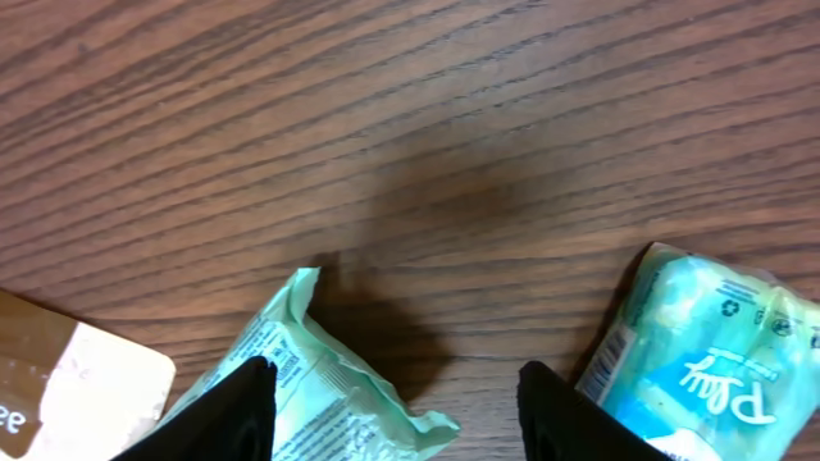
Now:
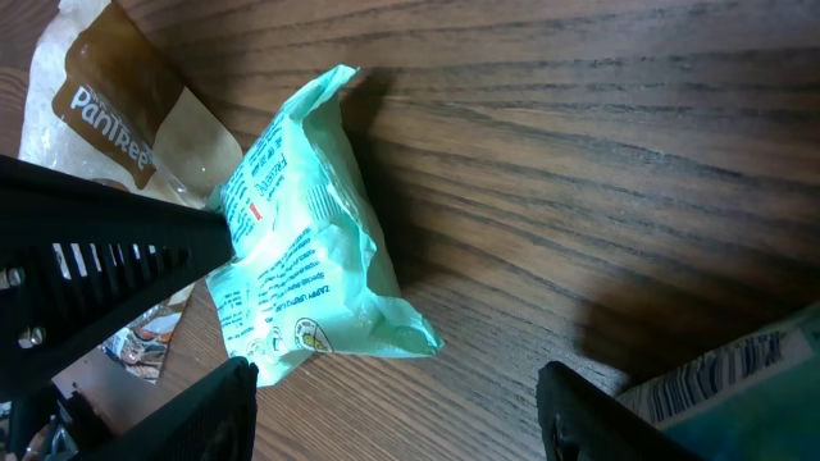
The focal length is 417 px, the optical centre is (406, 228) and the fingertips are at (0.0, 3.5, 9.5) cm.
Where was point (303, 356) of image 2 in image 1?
out of view
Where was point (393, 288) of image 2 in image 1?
[407, 410]
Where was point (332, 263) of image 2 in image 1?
[367, 413]
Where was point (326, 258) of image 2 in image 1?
[361, 412]
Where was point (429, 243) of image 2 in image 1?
[404, 367]
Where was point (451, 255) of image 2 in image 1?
[420, 368]
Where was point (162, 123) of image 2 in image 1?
[55, 366]
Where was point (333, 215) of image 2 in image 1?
[352, 379]
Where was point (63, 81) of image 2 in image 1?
out of view
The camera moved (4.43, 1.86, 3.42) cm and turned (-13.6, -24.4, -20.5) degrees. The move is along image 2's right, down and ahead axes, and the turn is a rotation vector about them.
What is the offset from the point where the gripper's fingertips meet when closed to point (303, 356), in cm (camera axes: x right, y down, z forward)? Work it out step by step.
Same point in image 1: out of view, so can't triangulate
Depth by eye ≈ 13.2 cm
Right of the camera = (x − centre x) × depth ÷ focal length = (303 − 406) × 13.2 ÷ 417 = -3.3 cm
Down from the camera = (y − centre y) × depth ÷ focal length = (356 − 228) × 13.2 ÷ 417 = 4.1 cm
From the fingertips = (right, down, depth) − fingertips = (-3.3, 4.1, 13.2) − (0.0, 3.5, 9.5) = (-3.3, 0.6, 3.7) cm
Between the fingers? no
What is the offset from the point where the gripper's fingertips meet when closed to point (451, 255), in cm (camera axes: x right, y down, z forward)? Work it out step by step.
Same point in image 1: (420, 368)
Lens distortion: small
With the camera's turn undone = (420, 368) rotated by (13.6, 24.4, 20.5) degrees = (566, 301)
Shift in x = 566 − 451 = 115 px
Pixels from centre = 566 − 406 = 160 px
Depth = (focal length × move right − pixels from centre × move ahead) ÷ shift = (417 × 4.43 − 160 × 3.42) ÷ 115 = (1847.31 − 547.2) ÷ 115 = 1300.11 ÷ 115 = 11.3 cm
Right of the camera = (x − centre x) × depth ÷ focal length = (451 − 406) × 11.3 ÷ 417 = 1.2 cm
Down from the camera = (y − centre y) × depth ÷ focal length = (255 − 228) × 11.3 ÷ 417 = 0.7 cm
From the fingertips = (right, down, depth) − fingertips = (1.2, 0.7, 11.3) − (0.0, 3.5, 9.5) = (1.2, -2.8, 1.8) cm
Between the fingers? no
